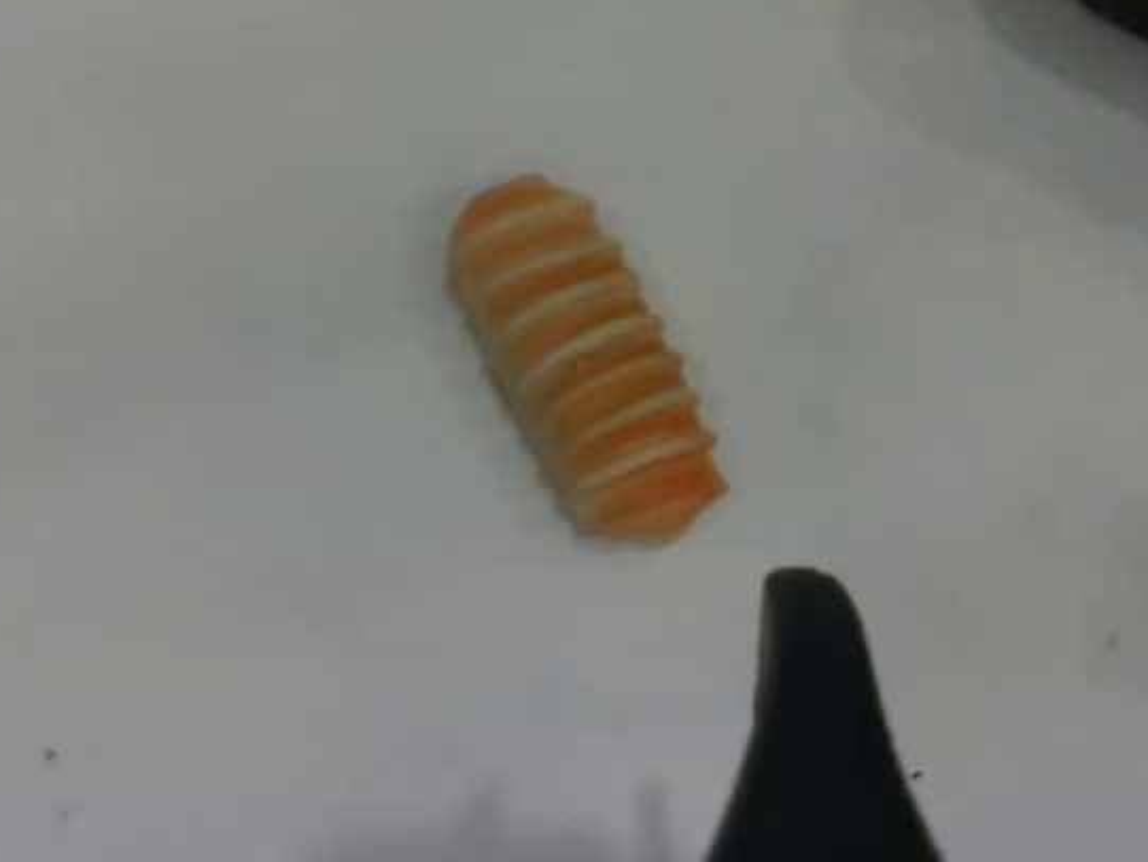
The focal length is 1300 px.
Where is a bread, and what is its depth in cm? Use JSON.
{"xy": [584, 364], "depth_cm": 45.9}
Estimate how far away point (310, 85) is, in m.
0.538
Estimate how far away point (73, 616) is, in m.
0.463
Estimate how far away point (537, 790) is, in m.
0.451
